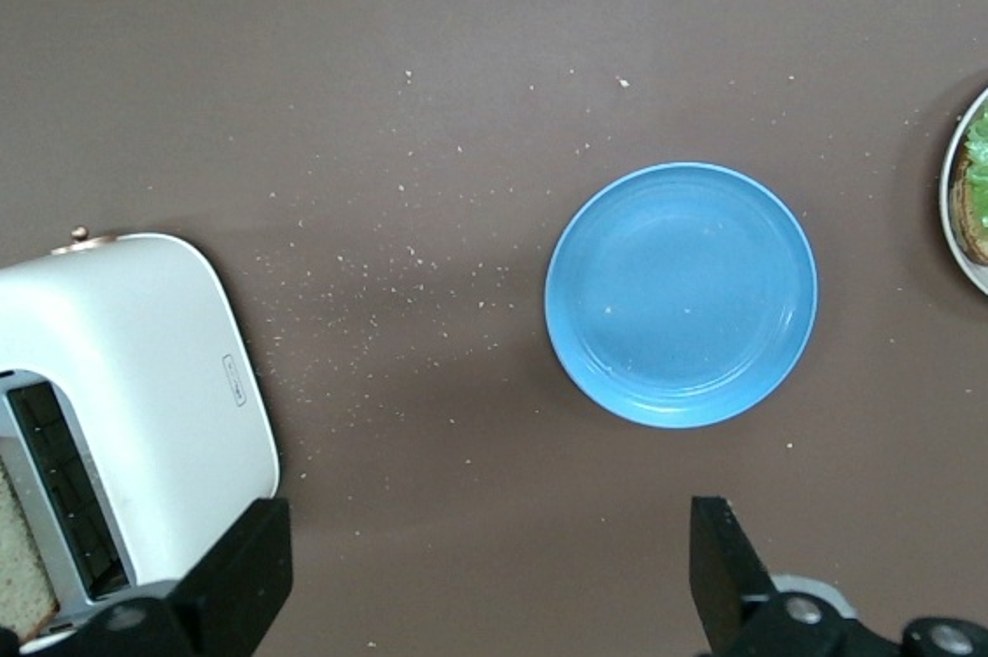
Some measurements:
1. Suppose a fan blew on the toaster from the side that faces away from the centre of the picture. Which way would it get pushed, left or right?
right
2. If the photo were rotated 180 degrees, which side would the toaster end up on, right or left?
right
